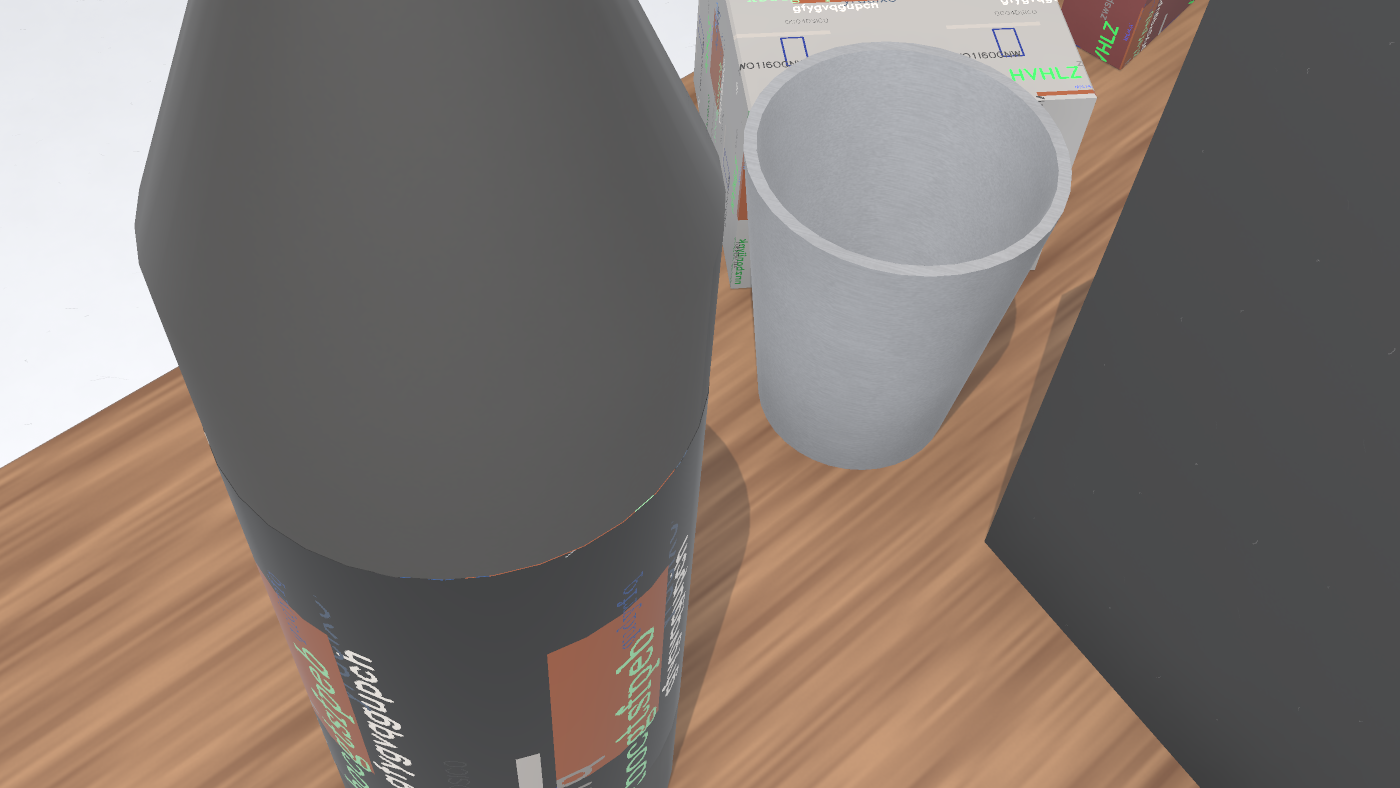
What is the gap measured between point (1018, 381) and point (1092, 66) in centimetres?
14.2

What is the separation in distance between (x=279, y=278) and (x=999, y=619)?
0.819 feet

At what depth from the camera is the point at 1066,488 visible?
13.23 inches

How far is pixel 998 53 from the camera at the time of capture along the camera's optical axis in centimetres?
38.7

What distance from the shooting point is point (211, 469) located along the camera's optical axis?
380mm

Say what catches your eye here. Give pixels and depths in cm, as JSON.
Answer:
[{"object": "cup", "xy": [898, 196], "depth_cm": 38.3}]

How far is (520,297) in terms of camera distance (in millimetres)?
162

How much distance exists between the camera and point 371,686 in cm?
23.0

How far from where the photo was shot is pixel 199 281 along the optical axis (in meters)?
0.167

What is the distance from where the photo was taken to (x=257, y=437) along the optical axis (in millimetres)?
179

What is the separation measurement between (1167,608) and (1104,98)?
220 mm

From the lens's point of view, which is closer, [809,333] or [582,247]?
[582,247]

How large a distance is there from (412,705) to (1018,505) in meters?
0.178

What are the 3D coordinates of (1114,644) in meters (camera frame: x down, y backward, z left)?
(0.060, -0.348, -0.099)

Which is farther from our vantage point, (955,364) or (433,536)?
(955,364)

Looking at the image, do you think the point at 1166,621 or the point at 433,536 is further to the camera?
the point at 1166,621

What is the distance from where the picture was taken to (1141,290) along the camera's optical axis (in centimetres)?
28.3

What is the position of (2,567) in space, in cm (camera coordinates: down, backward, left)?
(4.3, -36.0, 17.3)
